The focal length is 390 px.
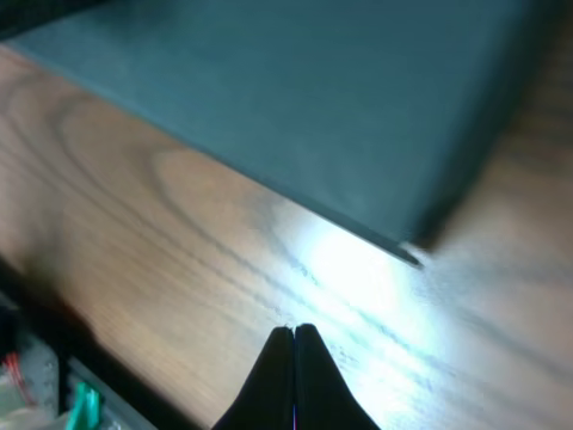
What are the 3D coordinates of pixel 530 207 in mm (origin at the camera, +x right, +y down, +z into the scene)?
(88, -3, 138)

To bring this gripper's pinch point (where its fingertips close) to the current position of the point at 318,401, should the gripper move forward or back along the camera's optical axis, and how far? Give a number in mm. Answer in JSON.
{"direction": "back", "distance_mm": 34}

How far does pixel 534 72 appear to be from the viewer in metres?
0.13

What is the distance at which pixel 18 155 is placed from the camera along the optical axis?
0.34 m

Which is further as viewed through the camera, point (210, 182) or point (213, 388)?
point (213, 388)

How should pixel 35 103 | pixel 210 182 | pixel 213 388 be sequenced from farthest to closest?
pixel 35 103 > pixel 213 388 > pixel 210 182

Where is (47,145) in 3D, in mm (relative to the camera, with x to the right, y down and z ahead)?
(-194, -57, 312)

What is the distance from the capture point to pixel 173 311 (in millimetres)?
255

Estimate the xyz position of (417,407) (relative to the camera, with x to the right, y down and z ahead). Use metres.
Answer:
(0.059, 0.086, 0.172)

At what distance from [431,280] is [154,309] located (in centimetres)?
18.8

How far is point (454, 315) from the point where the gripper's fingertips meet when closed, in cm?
9.4

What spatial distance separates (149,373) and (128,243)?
0.314 feet

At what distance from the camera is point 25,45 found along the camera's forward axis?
5.67 inches

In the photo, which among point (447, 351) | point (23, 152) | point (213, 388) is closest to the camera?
point (447, 351)

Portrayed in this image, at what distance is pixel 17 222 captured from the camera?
1.184 ft

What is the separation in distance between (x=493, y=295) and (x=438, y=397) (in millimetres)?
53

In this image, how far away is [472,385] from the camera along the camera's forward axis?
0.518ft

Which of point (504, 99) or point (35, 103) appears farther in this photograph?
point (35, 103)

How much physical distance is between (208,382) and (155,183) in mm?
131

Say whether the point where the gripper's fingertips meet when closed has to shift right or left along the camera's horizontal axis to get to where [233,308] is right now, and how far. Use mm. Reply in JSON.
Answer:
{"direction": "left", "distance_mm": 31}

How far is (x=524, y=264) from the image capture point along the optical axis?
14.2cm

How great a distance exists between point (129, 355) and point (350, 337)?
188 millimetres

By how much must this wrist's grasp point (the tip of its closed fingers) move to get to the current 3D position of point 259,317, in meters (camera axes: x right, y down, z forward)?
(-0.015, 0.022, 0.121)

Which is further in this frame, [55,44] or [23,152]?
[23,152]

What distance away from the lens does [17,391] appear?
12.92 inches

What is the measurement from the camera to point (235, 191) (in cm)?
21.2

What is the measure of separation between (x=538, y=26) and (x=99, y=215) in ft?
0.92
